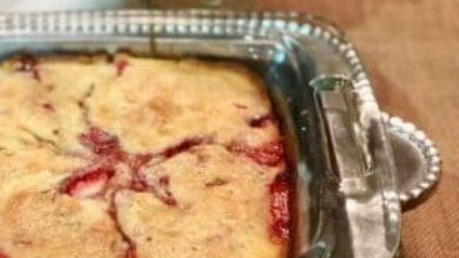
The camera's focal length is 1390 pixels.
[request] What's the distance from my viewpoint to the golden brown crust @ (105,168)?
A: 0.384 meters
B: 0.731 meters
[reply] B
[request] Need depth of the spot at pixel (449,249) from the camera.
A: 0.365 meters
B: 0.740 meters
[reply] B
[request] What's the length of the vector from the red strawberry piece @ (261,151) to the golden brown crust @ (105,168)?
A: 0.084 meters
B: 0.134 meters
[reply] A
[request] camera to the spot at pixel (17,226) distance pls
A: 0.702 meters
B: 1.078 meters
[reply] A
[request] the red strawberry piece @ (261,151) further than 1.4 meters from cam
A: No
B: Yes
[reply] A
